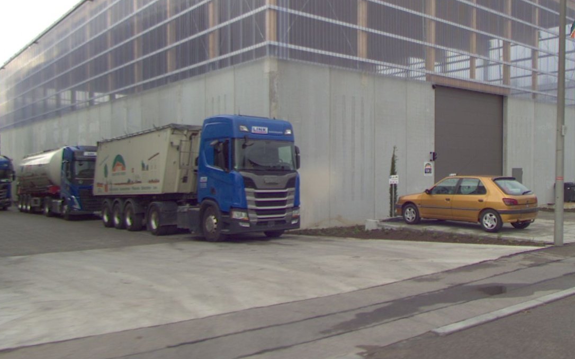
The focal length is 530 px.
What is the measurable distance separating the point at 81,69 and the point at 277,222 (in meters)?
25.6

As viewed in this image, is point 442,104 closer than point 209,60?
No

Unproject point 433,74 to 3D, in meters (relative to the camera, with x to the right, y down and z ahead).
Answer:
(6.67, -4.58, 23.34)

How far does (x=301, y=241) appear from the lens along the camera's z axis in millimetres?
14062

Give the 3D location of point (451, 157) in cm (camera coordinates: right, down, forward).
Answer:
(794, -102, 2477)

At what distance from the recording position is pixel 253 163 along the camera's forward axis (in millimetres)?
17470

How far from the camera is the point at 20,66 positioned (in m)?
51.7

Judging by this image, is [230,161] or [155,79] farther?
[155,79]

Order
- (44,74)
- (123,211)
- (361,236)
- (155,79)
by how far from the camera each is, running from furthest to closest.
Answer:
(44,74)
(155,79)
(123,211)
(361,236)

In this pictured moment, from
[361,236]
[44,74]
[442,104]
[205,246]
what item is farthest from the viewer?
[44,74]

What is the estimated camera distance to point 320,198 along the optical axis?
19608 millimetres

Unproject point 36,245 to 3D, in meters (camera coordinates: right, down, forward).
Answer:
(-7.20, 1.84, 16.01)

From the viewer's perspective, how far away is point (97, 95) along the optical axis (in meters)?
33.1

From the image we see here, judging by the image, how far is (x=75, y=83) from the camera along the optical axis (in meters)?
36.7

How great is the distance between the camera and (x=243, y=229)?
14.7m

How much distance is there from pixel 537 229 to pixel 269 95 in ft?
31.7

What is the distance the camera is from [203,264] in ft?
31.9

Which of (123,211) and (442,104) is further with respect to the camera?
(442,104)

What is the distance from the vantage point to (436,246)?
36.0ft

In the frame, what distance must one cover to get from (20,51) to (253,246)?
46.8 m

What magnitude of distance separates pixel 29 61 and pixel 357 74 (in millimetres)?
37478

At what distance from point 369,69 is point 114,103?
16.5 metres

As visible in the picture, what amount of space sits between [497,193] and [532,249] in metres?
3.07
